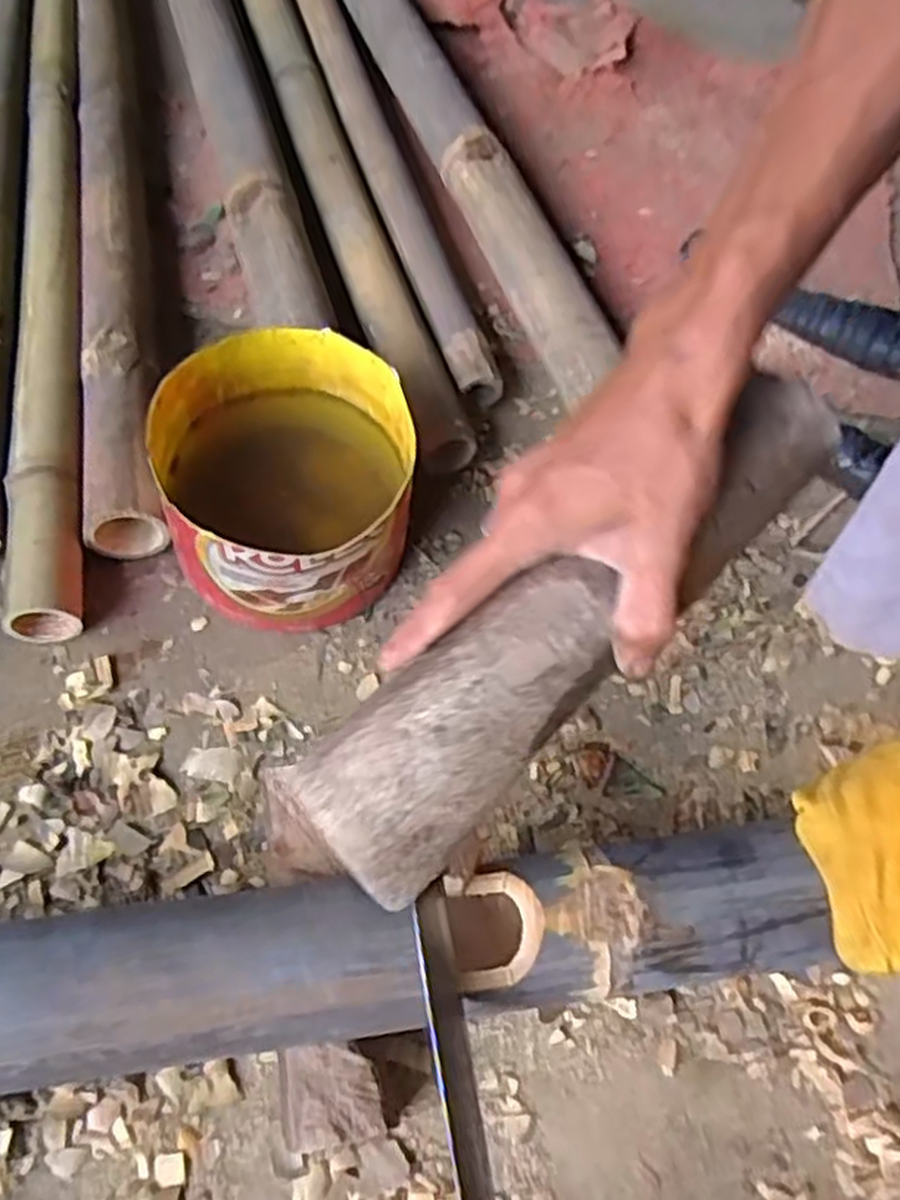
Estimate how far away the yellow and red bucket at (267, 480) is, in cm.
52.3
